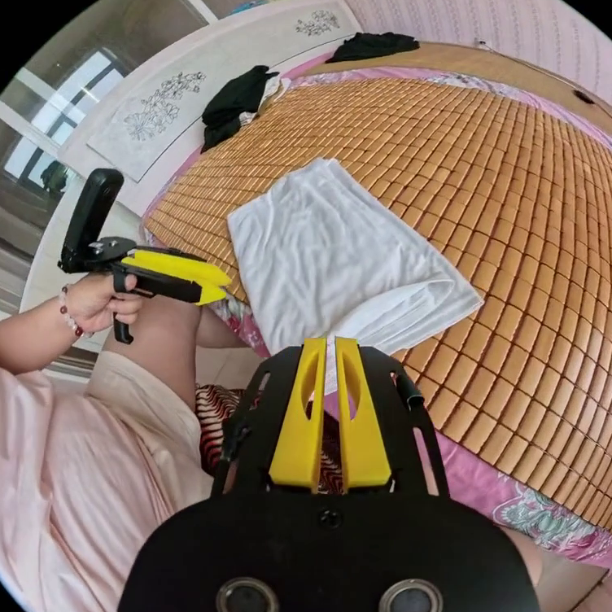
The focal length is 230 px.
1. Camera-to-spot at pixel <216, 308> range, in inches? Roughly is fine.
around 16 inches
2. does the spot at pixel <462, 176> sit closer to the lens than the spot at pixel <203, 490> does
no
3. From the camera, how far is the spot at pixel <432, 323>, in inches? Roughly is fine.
around 8 inches
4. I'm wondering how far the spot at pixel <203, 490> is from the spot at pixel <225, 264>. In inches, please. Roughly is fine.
around 13 inches
